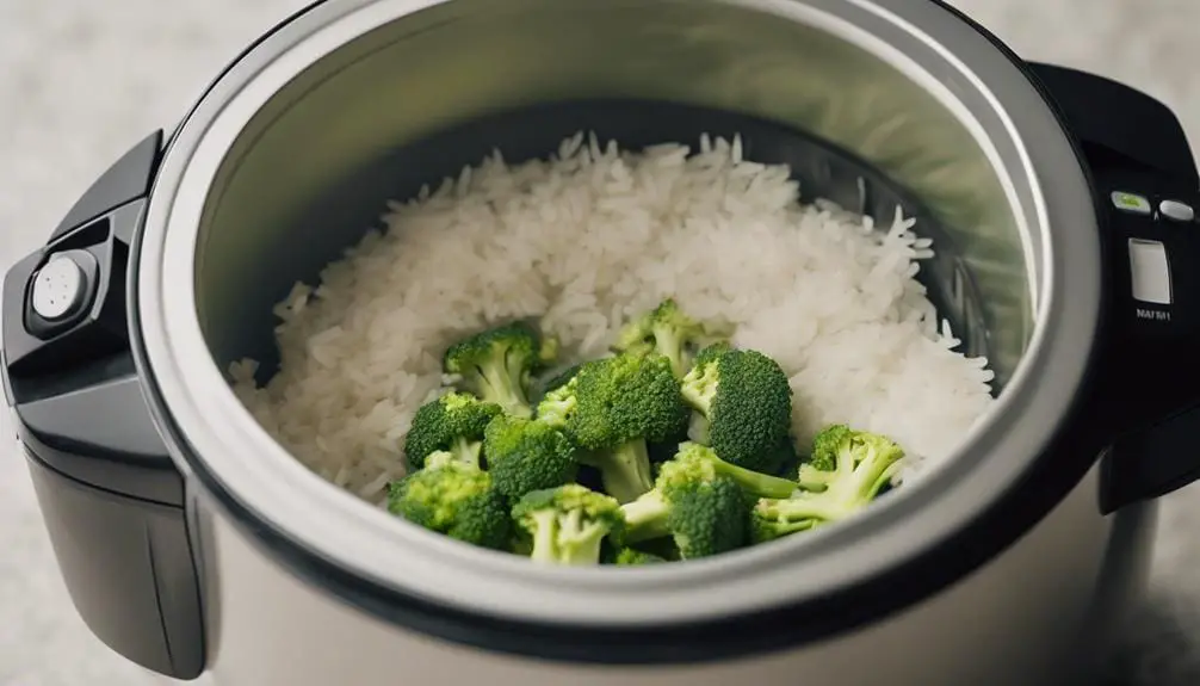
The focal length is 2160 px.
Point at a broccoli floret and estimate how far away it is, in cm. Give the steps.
Position in the image: (830, 482)
Edge pixels: (754, 536), (890, 440)
Span in pixels = √((890 − 754)² + (536 − 440)²) = 166 px
True span ≈ 4.9 cm
Depth = focal length × true span / span in pixels = 2160 × 4.9 / 166 = 63.8 cm
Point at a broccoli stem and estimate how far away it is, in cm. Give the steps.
Position in the image: (836, 490)
Edge pixels: (772, 515), (901, 463)
Span in pixels = √((901 − 772)² + (515 − 463)²) = 139 px
True span ≈ 4.0 cm
Depth = focal length × true span / span in pixels = 2160 × 4.0 / 139 = 62.2 cm
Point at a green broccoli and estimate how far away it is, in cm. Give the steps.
Position in the image: (625, 418)
Edge pixels: (611, 494), (637, 354)
Span in pixels = √((637 − 611)² + (494 − 354)²) = 142 px
True span ≈ 4.3 cm
Depth = focal length × true span / span in pixels = 2160 × 4.3 / 142 = 65.4 cm
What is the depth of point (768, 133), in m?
0.73
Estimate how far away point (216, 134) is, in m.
0.63
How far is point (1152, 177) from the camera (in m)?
0.64
